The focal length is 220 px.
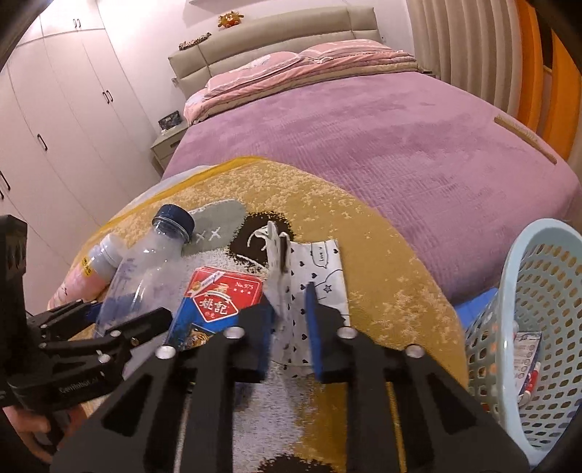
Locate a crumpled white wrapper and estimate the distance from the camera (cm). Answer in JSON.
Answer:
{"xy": [313, 262], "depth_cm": 14.8}

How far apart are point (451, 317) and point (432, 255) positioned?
0.867 feet

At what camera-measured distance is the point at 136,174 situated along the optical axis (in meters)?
1.477

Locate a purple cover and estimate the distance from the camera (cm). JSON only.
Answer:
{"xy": [400, 146], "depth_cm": 53.7}

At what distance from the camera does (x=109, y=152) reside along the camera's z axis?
45.49 inches

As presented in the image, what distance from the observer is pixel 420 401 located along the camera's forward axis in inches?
1.70

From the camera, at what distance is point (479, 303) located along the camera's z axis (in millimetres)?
284

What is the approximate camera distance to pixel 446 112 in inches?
24.92

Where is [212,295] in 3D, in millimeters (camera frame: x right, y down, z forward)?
(-51, 39, 136)

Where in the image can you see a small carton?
(527, 364)

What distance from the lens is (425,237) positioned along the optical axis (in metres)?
0.352

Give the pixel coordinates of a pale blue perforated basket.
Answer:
[538,291]

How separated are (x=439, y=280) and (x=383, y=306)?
0.854 feet

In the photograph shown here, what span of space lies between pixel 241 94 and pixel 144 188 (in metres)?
1.123

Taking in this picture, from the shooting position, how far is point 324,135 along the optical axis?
0.660 m

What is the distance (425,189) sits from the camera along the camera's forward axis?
418 mm

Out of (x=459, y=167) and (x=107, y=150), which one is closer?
(x=459, y=167)

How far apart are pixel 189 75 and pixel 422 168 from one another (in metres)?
1.959

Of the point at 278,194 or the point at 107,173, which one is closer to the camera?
the point at 278,194

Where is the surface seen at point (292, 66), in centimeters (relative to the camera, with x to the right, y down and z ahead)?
(0.9, -109.5, 114.0)

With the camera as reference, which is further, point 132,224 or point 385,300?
point 132,224
